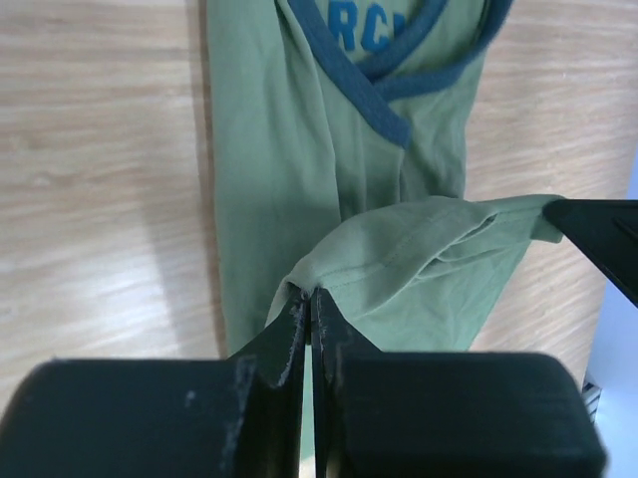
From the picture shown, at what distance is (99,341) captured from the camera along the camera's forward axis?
0.664 ft

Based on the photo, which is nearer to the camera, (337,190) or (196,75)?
(196,75)

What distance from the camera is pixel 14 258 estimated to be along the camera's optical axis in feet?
0.568

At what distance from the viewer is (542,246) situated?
41.3 centimetres

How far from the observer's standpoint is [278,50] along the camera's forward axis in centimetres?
19.0

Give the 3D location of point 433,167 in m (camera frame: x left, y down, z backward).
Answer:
(-0.079, -0.051, -0.271)

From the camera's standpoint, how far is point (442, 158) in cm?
27.5

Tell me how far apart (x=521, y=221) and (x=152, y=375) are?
0.808ft

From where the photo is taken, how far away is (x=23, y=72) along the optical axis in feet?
0.515

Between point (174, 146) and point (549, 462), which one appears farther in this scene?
point (174, 146)

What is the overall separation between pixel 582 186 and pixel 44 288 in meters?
0.488

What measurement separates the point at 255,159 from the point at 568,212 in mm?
186

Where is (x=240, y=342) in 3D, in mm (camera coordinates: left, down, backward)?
(46, 58, -225)

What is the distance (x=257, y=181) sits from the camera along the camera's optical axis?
0.204m

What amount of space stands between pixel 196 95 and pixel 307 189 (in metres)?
0.073

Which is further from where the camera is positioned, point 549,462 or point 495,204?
point 495,204

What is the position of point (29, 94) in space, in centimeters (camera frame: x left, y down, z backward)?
(12.0, -6.1, -16.0)

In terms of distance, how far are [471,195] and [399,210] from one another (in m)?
0.160

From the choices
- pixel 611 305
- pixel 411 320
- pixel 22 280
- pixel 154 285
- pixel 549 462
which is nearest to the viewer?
pixel 549 462

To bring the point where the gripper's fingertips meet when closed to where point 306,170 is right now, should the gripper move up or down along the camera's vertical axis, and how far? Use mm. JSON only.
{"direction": "up", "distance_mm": 56}

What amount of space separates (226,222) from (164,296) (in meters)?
0.055

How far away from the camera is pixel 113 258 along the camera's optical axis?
0.195 m

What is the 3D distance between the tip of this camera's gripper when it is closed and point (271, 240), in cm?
7.3

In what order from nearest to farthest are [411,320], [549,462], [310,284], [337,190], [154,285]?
[549,462], [310,284], [154,285], [337,190], [411,320]

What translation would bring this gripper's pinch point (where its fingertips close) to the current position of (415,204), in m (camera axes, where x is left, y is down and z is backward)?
(-0.053, -0.037, -0.053)

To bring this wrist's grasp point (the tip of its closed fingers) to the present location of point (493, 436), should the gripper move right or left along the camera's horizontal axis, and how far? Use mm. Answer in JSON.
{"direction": "right", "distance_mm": 17}

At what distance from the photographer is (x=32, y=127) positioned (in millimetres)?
163
